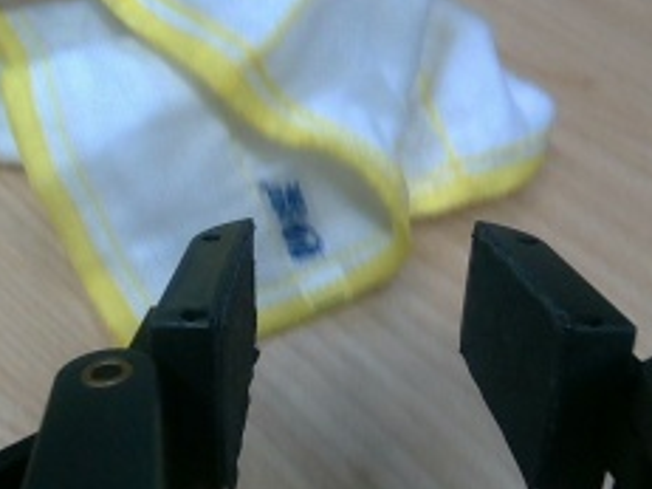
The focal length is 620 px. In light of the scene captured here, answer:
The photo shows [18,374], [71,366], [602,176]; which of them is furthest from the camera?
[602,176]

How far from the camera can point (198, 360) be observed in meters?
0.071

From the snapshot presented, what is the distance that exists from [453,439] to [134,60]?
0.378 ft

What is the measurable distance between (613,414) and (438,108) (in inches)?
4.34

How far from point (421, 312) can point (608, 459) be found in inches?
3.30

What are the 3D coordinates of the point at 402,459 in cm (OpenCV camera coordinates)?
(1.7, 4.8, 13.8)

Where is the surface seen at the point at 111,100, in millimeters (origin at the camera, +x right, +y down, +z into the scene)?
(-50, -34, 141)

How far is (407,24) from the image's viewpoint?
0.467 feet

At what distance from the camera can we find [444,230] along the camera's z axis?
0.175m

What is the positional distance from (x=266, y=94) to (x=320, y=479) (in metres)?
0.084

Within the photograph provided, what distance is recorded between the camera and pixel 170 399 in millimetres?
72

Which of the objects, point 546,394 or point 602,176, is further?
point 602,176

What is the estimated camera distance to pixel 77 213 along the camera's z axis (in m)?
0.140

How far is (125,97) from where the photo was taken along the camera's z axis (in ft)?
0.466

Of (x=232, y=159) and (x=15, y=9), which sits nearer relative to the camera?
(x=232, y=159)

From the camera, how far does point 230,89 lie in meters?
0.128

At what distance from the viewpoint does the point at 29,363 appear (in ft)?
0.452

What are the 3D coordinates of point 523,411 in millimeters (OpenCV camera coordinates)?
(26, 22, 82)

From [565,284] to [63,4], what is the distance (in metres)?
0.186

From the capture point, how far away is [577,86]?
0.219m

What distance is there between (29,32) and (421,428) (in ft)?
0.530

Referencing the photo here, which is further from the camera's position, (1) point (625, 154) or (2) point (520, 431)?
(1) point (625, 154)

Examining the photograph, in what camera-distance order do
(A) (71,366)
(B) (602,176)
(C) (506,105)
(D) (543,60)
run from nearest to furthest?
(A) (71,366)
(C) (506,105)
(B) (602,176)
(D) (543,60)
